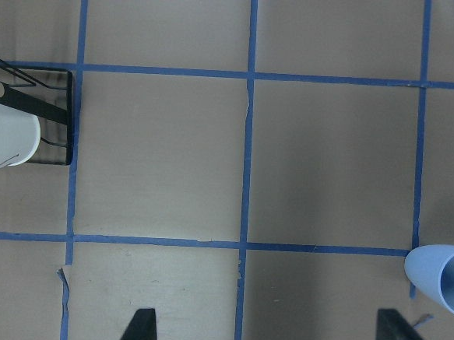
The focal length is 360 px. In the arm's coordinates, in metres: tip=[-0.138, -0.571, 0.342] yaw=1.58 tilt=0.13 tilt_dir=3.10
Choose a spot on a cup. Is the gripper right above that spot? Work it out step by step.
Cup: pixel (438, 271)
Spot straight below the gripper: (243, 234)
Offset right in the picture ≈ 0.219 m
Offset up in the picture ≈ -0.035 m
Picture right, in the arm's axes = (cos(yaw), sin(yaw)) = (cos(1.58), sin(1.58)) = (-0.009, 1.000)
Picture up, in the arm's axes = (-sin(yaw), cos(yaw)) = (-1.000, -0.009)
Move = offset right × picture right + offset up × picture up = 0.219 × (-0.009, 1.000) + (-0.035) × (-1.000, -0.009) = (0.033, 0.219) m
New position = tip + move = (-0.138, -0.571) + (0.033, 0.219) = (-0.105, -0.352) m
Length of the move = √(0.033² + 0.219²) = 0.221 m
Lined up (within 0.02 m)? 0.221 ≥ 0.02, so no
